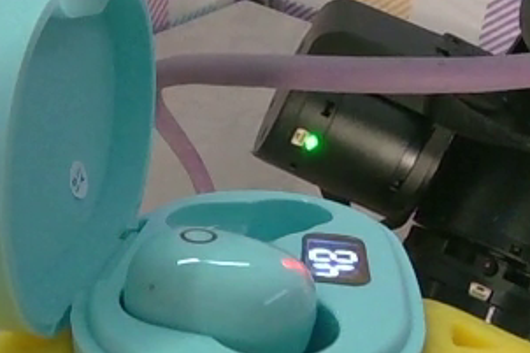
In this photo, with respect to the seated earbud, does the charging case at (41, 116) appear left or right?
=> left
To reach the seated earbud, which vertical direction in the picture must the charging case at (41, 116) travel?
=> down
